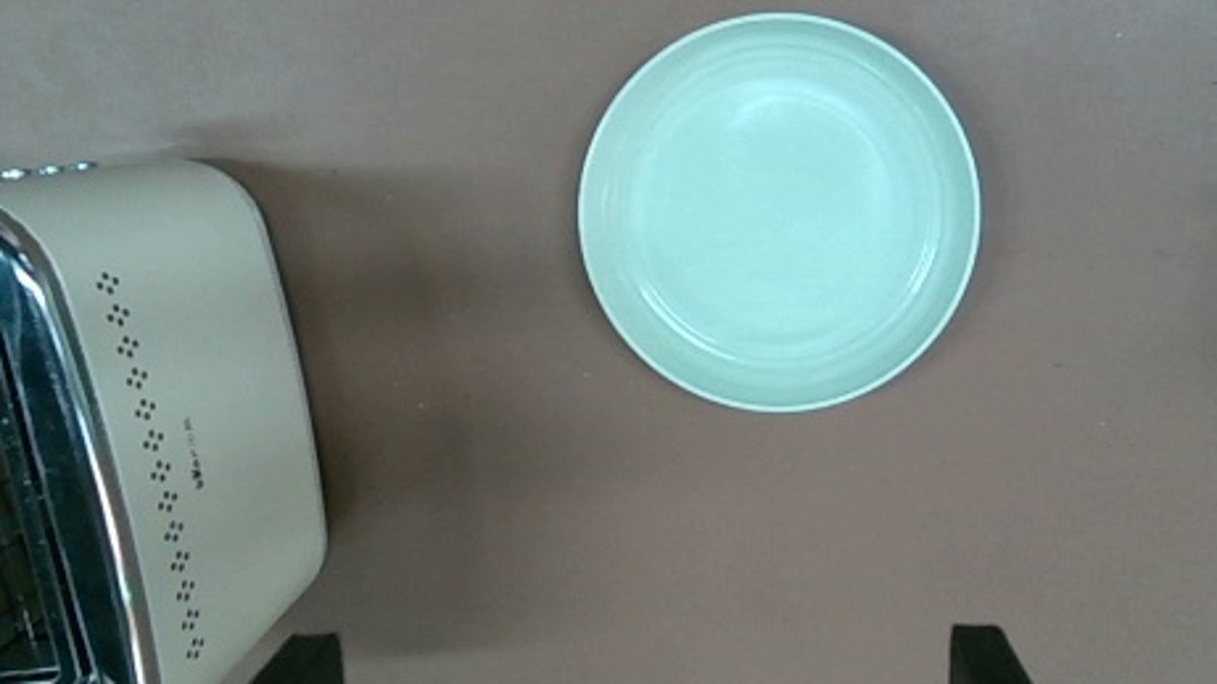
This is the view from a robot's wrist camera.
**Question:** which one is more distant the toaster or the plate at column 777, row 175
**Answer:** The plate

**Question:** Is the plate at column 777, row 175 small enough across to fit a 400 millimetres opening?
**Answer:** Yep

